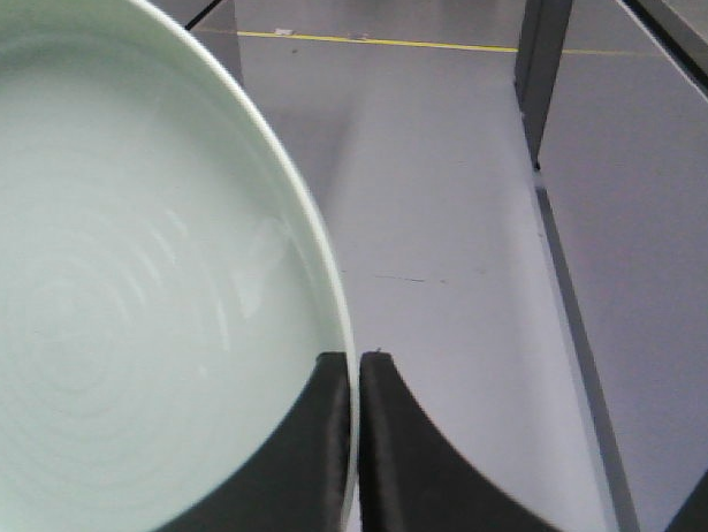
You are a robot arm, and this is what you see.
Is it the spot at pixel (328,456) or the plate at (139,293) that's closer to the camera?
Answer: The spot at pixel (328,456)
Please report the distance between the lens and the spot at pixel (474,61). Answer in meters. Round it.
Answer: Around 3.1 metres
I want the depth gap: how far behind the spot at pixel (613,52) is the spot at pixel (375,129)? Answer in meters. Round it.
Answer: Around 1.1 metres
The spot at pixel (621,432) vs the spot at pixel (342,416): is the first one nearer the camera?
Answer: No
